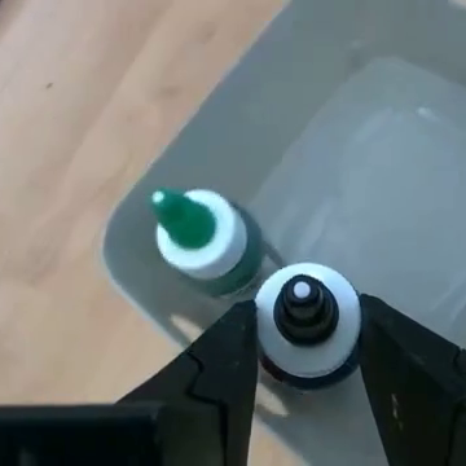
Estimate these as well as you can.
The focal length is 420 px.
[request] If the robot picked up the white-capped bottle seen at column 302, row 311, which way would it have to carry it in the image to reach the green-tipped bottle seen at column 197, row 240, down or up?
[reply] Up.
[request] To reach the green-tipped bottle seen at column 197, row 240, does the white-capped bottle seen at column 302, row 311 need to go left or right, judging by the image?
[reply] Left.
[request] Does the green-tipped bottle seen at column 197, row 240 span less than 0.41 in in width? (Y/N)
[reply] N.
